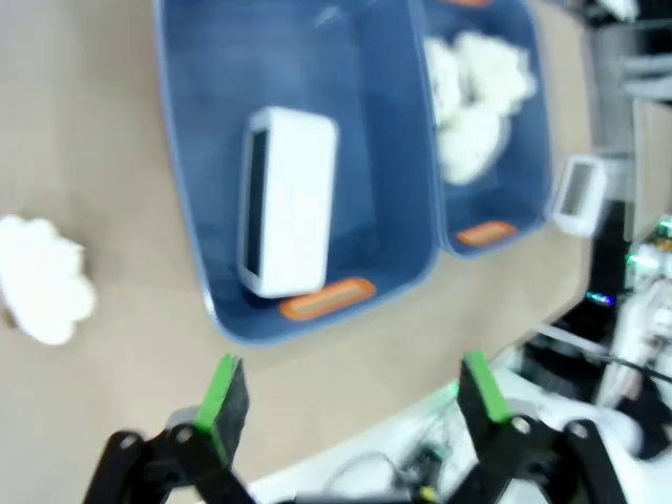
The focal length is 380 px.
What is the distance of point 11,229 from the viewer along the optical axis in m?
0.207

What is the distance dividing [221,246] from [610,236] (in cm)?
187.3

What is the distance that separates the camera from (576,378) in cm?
211.4

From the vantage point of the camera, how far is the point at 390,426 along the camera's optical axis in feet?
2.328

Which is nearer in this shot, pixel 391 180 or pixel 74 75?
pixel 74 75

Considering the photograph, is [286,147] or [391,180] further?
[391,180]

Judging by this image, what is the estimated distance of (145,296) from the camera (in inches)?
11.75

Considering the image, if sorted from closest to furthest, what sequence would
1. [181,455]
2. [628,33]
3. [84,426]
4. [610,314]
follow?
[181,455] < [84,426] < [610,314] < [628,33]

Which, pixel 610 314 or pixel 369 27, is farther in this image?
pixel 610 314

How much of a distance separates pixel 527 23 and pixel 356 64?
0.224 m

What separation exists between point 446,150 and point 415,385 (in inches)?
12.18

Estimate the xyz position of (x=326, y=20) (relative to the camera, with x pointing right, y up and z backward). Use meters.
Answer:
(-0.009, 0.231, -0.321)

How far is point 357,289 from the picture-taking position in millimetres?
327

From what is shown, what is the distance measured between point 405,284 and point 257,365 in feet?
0.553

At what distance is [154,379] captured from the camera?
12.32 inches

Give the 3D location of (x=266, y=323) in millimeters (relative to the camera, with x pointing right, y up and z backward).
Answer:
(-53, -51, -286)

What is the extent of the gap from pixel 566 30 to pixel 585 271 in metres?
0.522

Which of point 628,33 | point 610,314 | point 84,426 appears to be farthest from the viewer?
point 628,33

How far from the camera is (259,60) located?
302 millimetres

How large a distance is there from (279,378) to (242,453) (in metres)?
0.100

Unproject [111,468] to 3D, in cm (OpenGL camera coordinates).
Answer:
(-5.6, -5.3, -7.3)

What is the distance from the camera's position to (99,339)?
0.282m

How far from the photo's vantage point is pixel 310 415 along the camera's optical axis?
1.348ft
